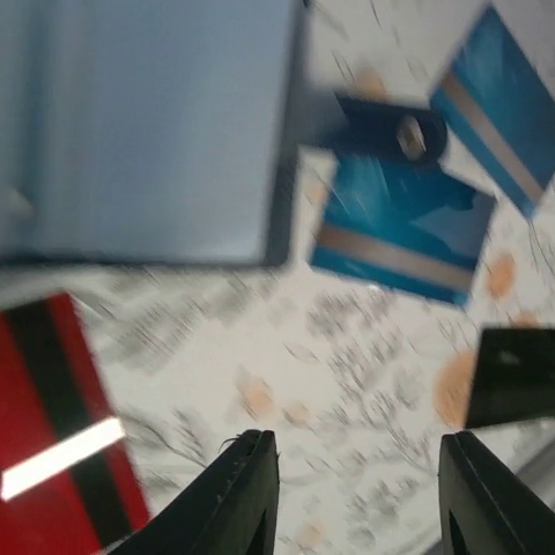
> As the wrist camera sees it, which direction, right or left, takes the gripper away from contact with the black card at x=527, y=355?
left
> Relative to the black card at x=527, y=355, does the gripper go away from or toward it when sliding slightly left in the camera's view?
away from
